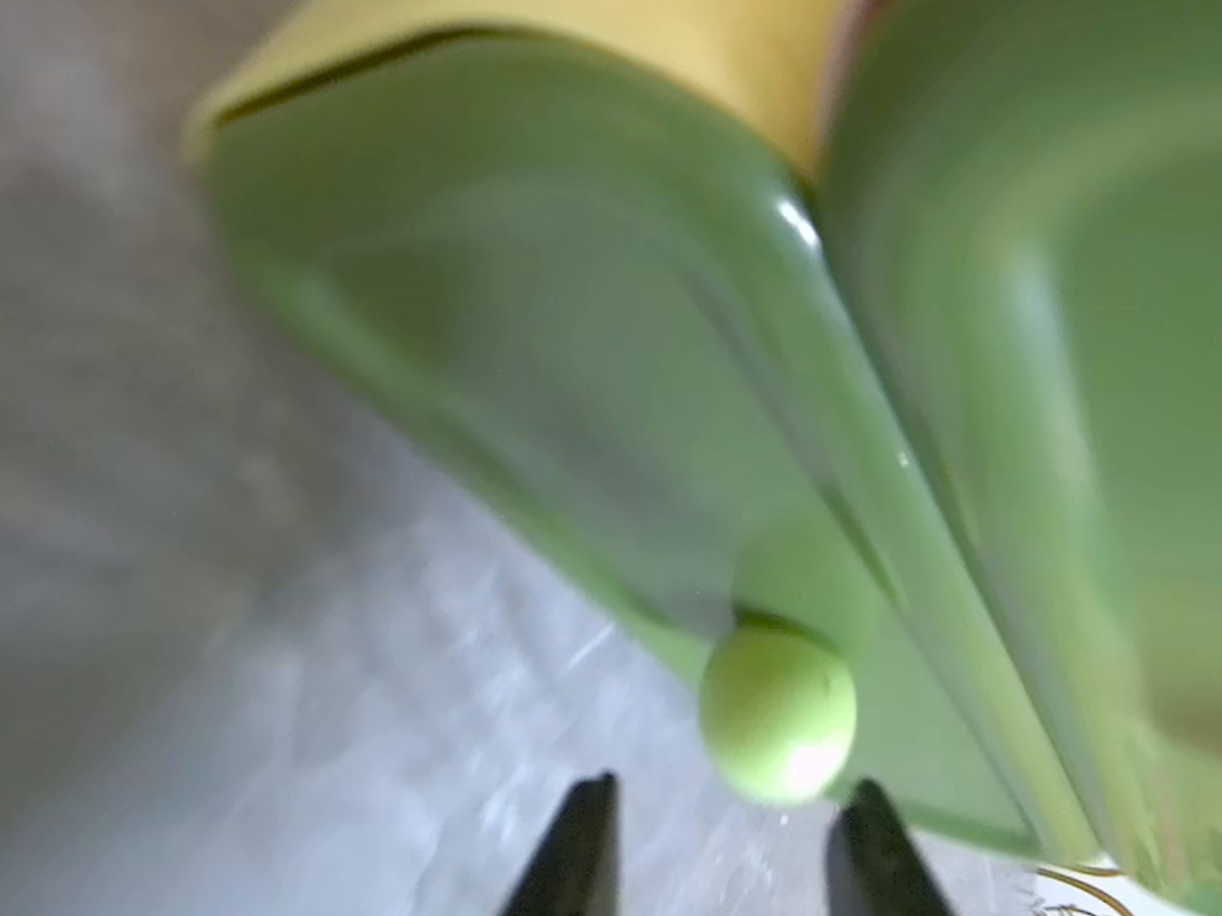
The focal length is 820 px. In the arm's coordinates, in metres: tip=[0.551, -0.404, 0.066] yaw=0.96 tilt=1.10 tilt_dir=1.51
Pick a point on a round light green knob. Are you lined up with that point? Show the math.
Round light green knob: at (773, 697)
Where the gripper would land, going straight down: (433, 735)
Offset right in the picture: about 0.023 m
Offset up in the picture: about 0.005 m
Picture right, in the arm's axes = (cos(yaw), sin(yaw)) = (cos(0.96), sin(0.96)) = (0.574, 0.819)
Picture up, in the arm's axes = (-sin(yaw), cos(yaw)) = (-0.819, 0.574)
Move = offset right * picture right + offset up * picture up = 0.023 * (0.574, 0.819) + 0.005 * (-0.819, 0.574) = (0.009, 0.022) m
Target = tip + move = (0.551, -0.404) + (0.009, 0.022) = (0.560, -0.382) m
Distance to move = sqrt(0.009^2 + 0.022^2) = 0.024 m
Lined up (within 0.02 m)? 0.024 >= 0.02, so no
